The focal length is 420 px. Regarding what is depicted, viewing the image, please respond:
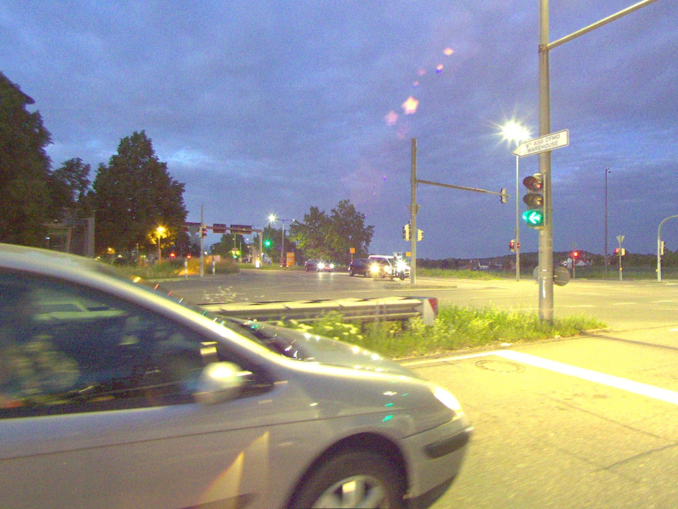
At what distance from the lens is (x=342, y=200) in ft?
233

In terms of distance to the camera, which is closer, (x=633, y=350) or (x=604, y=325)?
(x=633, y=350)

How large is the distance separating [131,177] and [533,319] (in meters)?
37.8

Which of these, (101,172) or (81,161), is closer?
(81,161)

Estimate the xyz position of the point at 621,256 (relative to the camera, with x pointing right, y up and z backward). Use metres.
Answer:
(25.95, -0.16, -37.87)

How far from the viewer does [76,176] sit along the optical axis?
3072cm

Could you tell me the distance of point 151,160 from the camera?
138ft

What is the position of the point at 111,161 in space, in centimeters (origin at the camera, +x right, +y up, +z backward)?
(-2138, 840, -3974)

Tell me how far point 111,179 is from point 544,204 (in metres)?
39.9

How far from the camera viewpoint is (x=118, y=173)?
40706 mm

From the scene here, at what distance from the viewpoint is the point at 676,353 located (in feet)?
22.9

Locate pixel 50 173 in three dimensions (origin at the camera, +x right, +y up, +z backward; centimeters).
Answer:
(-1914, 516, -2813)

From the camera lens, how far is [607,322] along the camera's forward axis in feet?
34.4

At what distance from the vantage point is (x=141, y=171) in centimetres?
3968

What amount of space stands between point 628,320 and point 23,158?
33072 millimetres

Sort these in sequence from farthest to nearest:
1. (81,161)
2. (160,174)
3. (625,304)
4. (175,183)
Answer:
(175,183), (160,174), (81,161), (625,304)

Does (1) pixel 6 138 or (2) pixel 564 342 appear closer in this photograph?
(2) pixel 564 342

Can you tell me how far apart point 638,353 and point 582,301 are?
1084 centimetres

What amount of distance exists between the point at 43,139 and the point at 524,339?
32.9 metres

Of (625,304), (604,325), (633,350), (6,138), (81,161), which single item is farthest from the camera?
(81,161)

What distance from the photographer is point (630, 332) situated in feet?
29.4

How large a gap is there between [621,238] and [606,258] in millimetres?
12541

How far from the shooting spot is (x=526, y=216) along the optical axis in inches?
368
